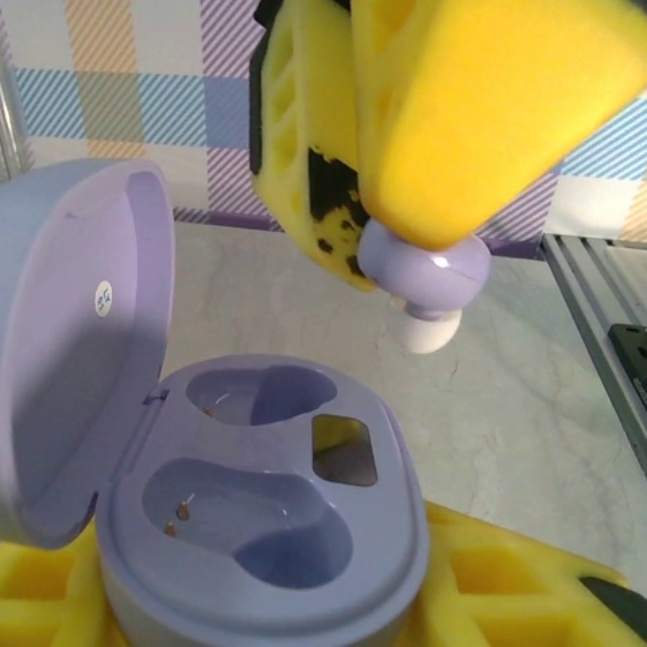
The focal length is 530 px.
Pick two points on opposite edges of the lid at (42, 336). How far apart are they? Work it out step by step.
Physical span: about 4.2 cm
Endpoints: (9, 539), (72, 162)
Apparent span = sqrt((72 - 9)^2 + (539 - 162)^2) = 382 px
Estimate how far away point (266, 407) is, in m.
0.093
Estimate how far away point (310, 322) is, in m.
0.491
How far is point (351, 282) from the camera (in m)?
0.085
